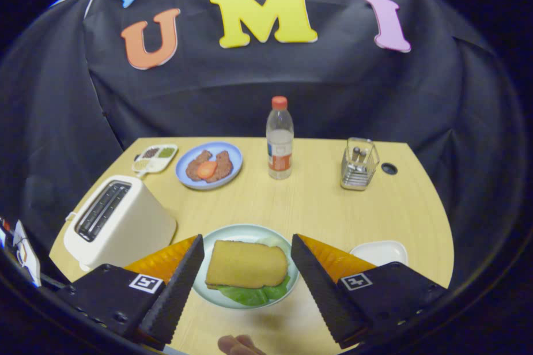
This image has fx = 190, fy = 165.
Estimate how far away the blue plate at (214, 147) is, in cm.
57.9
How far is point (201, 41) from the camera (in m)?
0.557
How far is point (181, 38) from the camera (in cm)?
54.8
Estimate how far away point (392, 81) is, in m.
0.507
